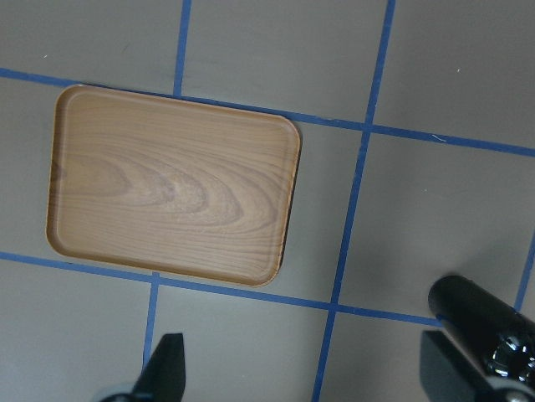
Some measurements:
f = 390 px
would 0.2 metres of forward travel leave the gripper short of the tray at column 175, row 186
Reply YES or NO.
YES

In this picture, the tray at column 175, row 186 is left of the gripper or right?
left

